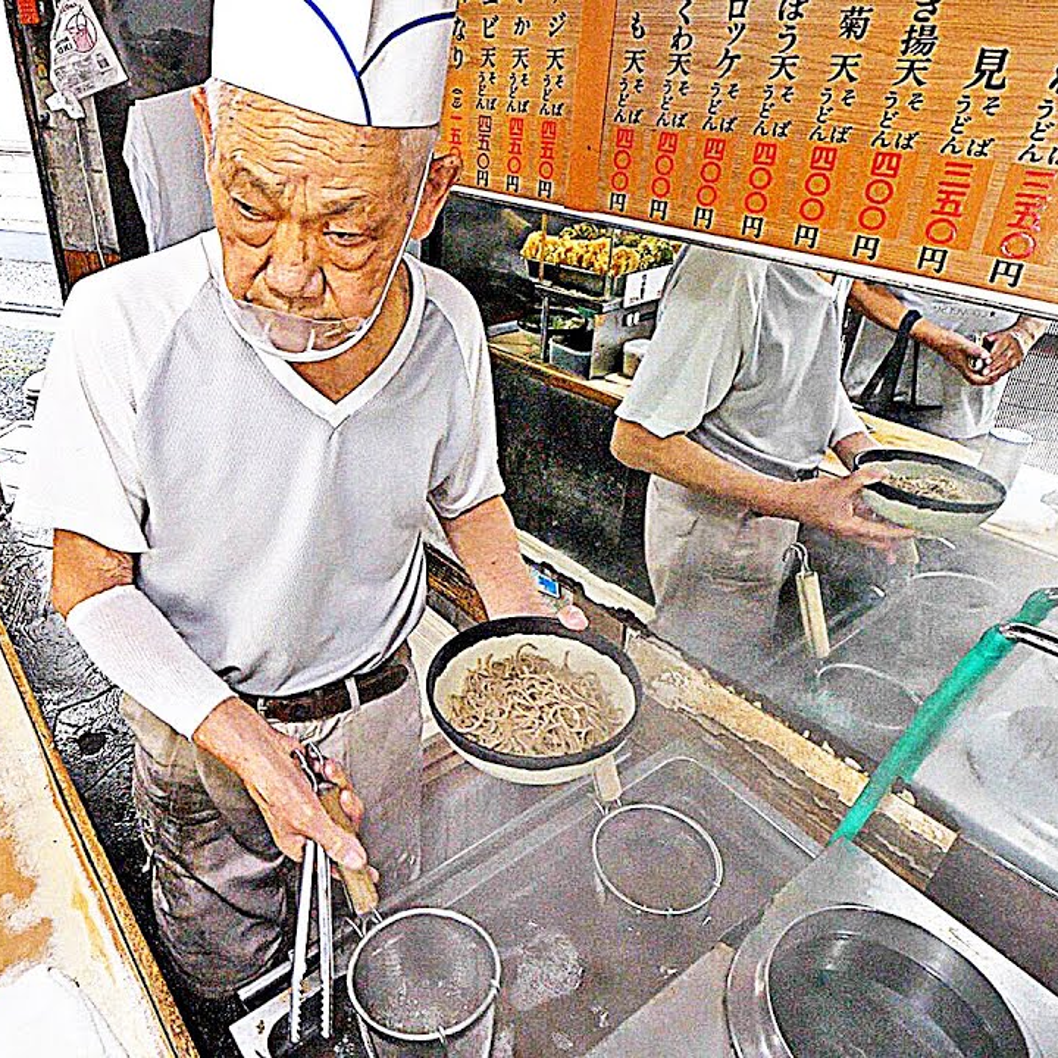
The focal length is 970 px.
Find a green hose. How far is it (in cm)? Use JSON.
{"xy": [935, 717], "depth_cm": 76.9}
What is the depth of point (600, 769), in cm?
78.9
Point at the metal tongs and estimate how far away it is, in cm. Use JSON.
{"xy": [324, 897], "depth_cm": 69.1}
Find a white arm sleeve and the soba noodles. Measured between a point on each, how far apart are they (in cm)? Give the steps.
White arm sleeve: pixel (147, 657), depth ≈ 79.7 cm
Soba noodles: pixel (534, 707), depth ≈ 84.6 cm
Difference across the image ≈ 32.6 cm
Depth difference = 84.6 − 79.7 = 4.9 cm
Distance = √(difference across the image² + depth difference²) = √(32.6² + 4.9²) = 33.0 cm
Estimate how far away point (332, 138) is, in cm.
65.8
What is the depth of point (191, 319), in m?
0.773
